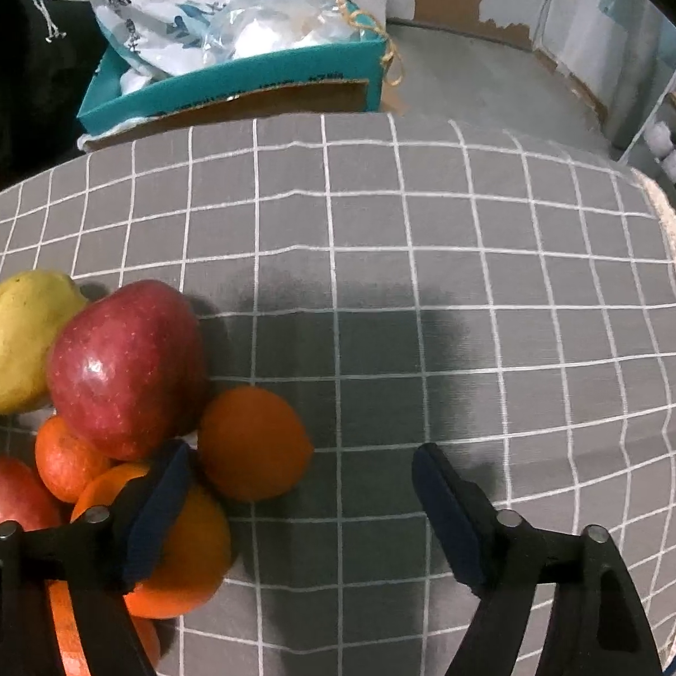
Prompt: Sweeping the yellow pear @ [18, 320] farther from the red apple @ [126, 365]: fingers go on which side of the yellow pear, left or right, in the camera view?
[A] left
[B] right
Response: [B] right

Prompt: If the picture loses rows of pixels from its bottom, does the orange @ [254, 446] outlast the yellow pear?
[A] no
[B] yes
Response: [A] no

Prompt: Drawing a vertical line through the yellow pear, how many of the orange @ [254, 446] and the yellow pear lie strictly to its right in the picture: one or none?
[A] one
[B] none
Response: [A] one

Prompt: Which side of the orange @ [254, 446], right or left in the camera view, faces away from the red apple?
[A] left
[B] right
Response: [B] right

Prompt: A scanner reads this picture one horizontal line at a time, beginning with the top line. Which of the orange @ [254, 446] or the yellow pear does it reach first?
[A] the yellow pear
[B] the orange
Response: [A] the yellow pear

